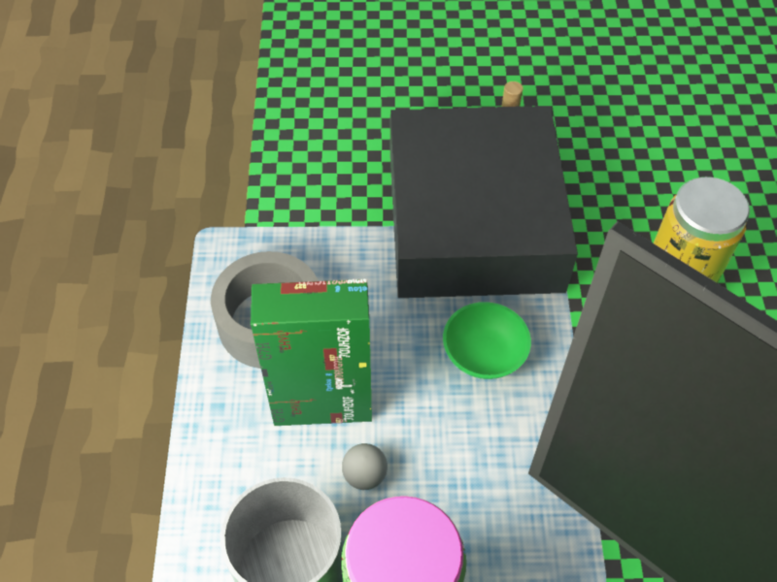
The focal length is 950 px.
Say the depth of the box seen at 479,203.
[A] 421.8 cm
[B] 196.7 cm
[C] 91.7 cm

C

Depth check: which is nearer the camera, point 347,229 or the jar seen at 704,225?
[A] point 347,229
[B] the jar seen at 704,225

B

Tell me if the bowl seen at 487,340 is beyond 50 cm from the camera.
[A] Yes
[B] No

A

